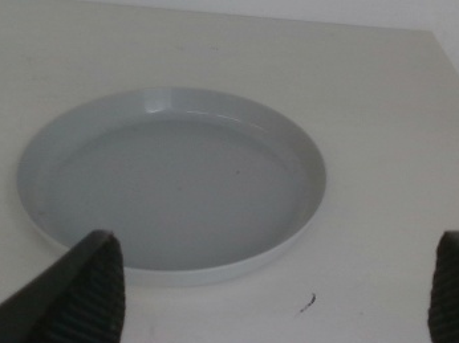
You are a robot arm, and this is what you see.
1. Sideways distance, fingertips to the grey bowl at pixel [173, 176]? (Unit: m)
It's 0.059 metres left.
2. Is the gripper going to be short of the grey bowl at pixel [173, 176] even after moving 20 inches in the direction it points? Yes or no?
No
